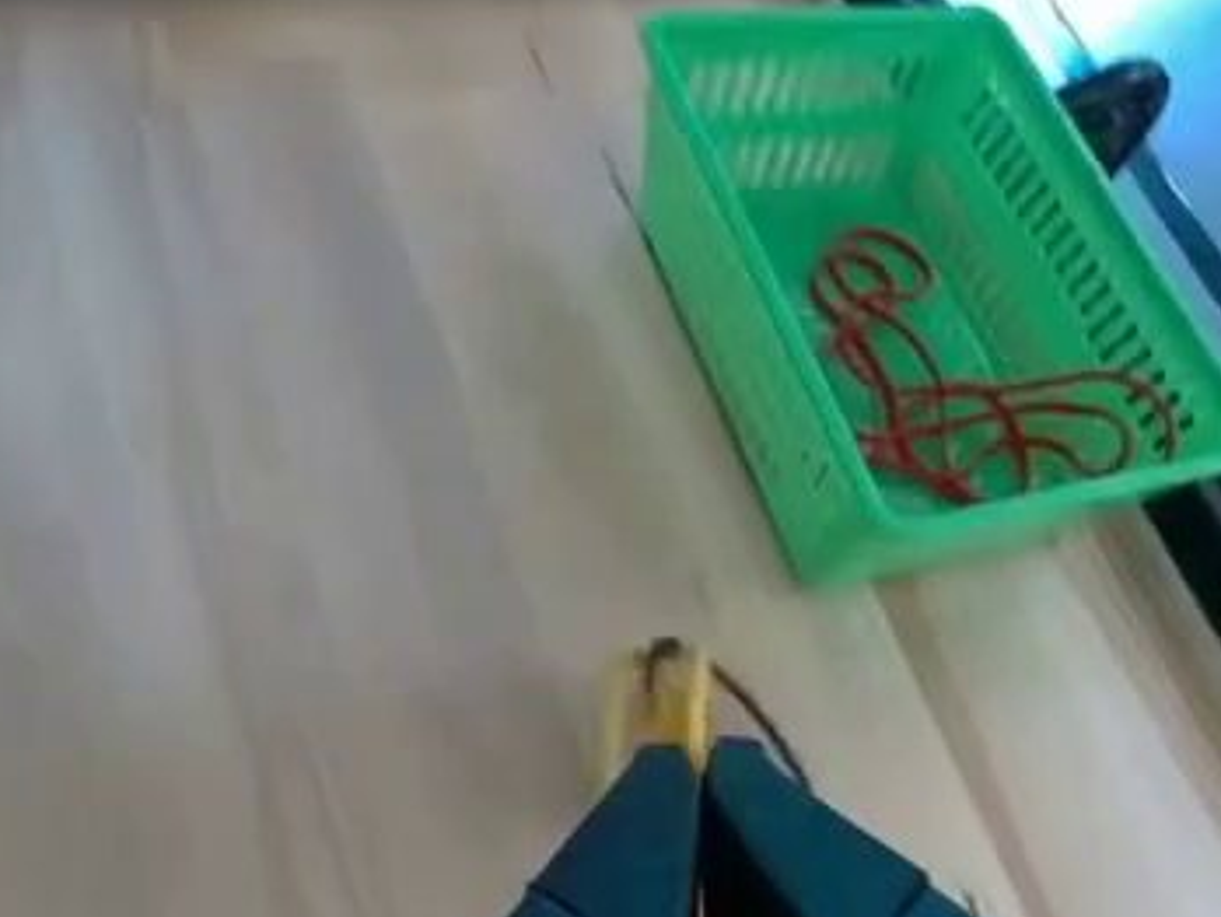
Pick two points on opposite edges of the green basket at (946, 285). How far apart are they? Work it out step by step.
Actual size ~ 11.6 cm
Edges: (698, 356), (1107, 173)
Size in pixels = sqrt((1107 - 698)**2 + (356 - 173)**2) = 448 px
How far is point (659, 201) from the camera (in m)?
0.303
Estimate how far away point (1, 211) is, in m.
0.278
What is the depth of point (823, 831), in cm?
8.3
